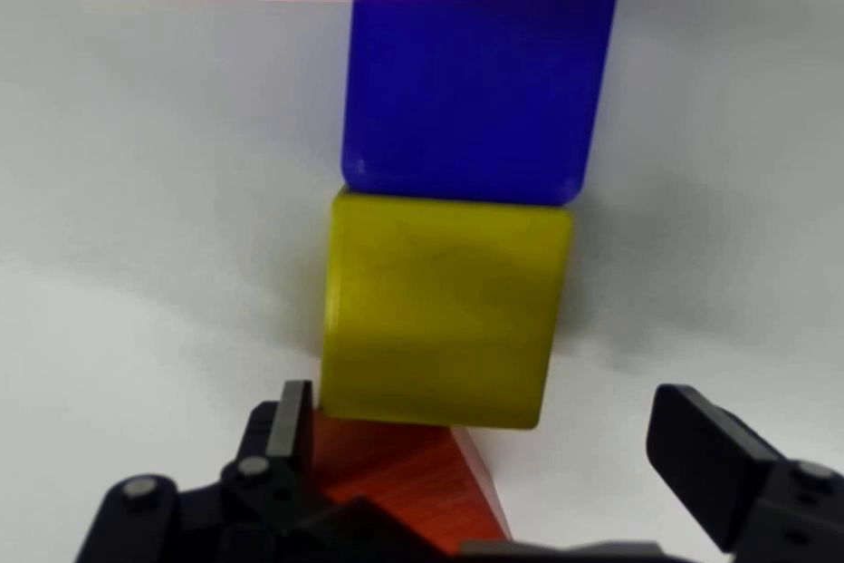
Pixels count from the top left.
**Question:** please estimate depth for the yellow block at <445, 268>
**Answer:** The camera is 0.129 m from the yellow block at <445, 268>.

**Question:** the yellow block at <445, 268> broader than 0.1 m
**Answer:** no

